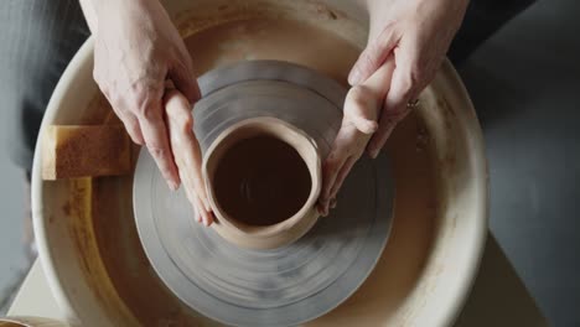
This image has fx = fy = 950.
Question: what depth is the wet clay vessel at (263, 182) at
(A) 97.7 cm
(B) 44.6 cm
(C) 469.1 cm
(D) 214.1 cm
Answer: A

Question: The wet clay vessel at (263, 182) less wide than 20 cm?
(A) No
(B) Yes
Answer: B

